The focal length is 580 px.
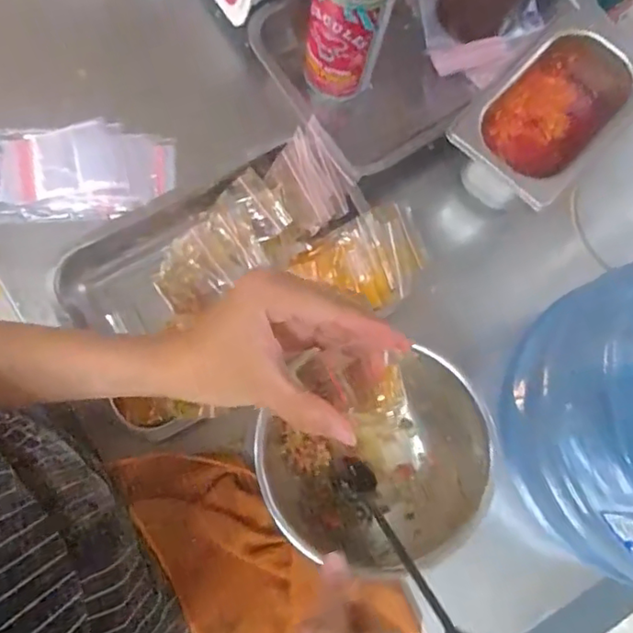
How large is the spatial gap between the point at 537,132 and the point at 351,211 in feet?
0.651

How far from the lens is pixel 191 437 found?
0.544 metres

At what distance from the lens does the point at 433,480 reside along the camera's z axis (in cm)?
52.3

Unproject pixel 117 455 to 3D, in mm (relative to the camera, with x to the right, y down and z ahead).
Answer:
(-184, 129, 520)

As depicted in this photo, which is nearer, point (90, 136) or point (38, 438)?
point (38, 438)

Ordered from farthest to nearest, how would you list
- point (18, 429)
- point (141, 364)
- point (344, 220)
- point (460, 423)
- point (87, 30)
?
point (87, 30) → point (344, 220) → point (460, 423) → point (18, 429) → point (141, 364)

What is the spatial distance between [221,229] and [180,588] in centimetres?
33.0

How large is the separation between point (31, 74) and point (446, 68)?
0.487 metres

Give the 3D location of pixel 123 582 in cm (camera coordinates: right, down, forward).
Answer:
(-14.4, 19.8, 41.7)

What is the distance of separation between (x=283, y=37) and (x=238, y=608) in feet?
1.836

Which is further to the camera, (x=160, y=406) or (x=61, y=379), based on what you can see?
(x=160, y=406)

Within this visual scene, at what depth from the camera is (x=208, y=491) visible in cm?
51.6

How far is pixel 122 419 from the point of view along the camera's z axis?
51.0 cm

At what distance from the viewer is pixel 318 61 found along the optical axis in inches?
22.41

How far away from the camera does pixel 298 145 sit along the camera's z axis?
520 mm

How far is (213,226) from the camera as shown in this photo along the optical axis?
550 mm

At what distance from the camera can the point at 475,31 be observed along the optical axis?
0.626 metres

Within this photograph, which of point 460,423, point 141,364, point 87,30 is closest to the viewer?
point 141,364

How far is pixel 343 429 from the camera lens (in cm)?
28.1

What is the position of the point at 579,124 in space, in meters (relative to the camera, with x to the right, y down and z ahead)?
(0.246, -0.179, 0.569)

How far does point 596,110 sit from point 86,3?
21.91 inches

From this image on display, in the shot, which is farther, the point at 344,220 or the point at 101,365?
the point at 344,220

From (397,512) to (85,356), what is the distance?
0.325 metres
